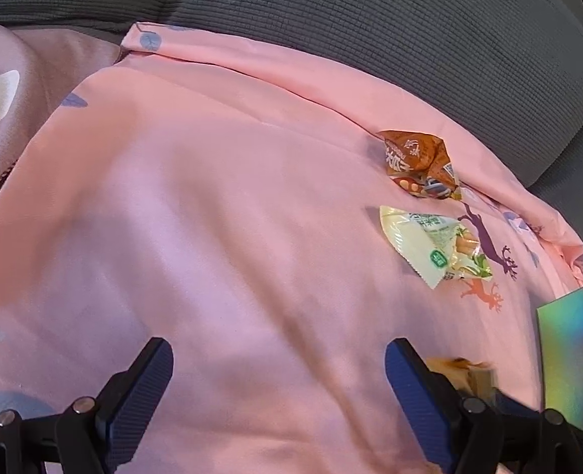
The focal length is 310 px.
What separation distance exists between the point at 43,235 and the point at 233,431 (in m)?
0.145

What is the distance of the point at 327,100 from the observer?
307 mm

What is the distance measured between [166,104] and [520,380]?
40.6cm

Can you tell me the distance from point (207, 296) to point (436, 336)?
0.539 ft

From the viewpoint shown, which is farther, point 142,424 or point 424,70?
point 424,70

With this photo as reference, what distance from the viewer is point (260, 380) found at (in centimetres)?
14.1

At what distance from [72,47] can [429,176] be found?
0.397m

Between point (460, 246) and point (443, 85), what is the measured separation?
0.729 feet

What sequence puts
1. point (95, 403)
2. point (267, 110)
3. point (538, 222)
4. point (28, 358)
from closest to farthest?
point (95, 403) < point (28, 358) < point (267, 110) < point (538, 222)

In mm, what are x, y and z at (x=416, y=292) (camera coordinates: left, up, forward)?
(-94, -41, 216)

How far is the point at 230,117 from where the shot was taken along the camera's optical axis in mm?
243

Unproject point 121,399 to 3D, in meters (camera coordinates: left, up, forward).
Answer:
(0.048, -0.045, 0.068)

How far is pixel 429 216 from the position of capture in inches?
9.36

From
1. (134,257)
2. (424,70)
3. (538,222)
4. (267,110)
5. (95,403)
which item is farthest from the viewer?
(538,222)

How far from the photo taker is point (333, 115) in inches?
12.13

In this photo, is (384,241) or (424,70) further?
(424,70)

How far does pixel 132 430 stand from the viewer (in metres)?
0.068

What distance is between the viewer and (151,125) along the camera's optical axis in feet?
0.674

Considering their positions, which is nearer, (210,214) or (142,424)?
(142,424)

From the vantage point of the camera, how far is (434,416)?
2.70 inches

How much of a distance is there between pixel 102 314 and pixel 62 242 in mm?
50

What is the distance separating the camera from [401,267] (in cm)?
22.5

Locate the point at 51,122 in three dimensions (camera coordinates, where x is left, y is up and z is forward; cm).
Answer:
(15.1, 7.7, 14.2)
